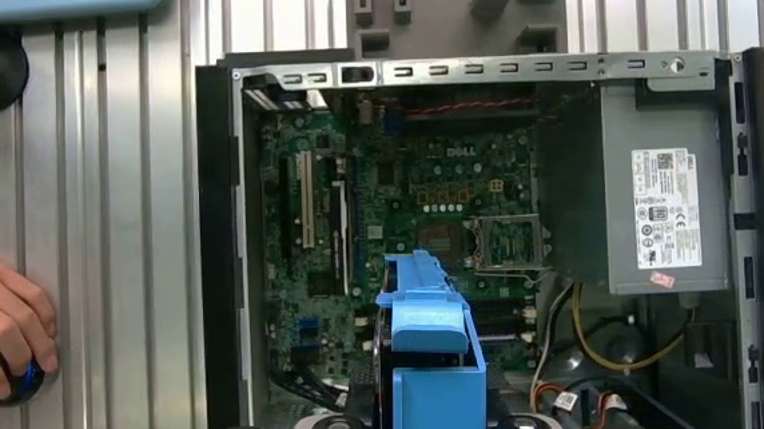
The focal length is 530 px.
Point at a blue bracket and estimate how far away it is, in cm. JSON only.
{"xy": [437, 401], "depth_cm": 12.2}
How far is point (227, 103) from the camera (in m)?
0.327
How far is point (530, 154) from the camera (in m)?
0.486
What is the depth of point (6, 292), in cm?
45.6
